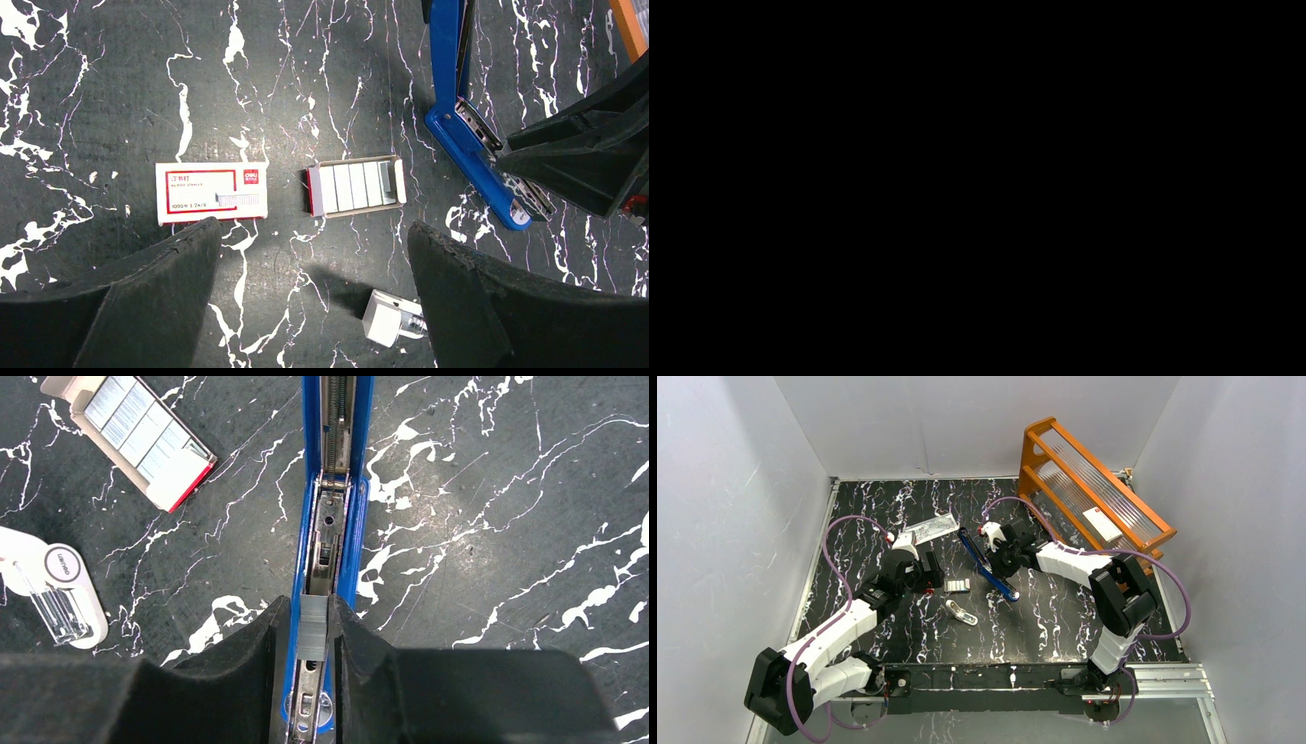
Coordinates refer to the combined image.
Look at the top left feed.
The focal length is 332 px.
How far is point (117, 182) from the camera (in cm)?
20.8
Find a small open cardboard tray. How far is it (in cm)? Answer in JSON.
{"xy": [399, 180], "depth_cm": 26.1}
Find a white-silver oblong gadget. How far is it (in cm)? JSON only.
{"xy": [392, 318], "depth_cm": 19.9}
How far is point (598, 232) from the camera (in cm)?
36.9
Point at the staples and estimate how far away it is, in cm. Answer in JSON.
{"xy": [355, 186], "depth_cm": 25.8}
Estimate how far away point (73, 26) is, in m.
0.200
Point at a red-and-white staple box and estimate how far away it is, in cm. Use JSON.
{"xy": [212, 192], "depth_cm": 21.3}
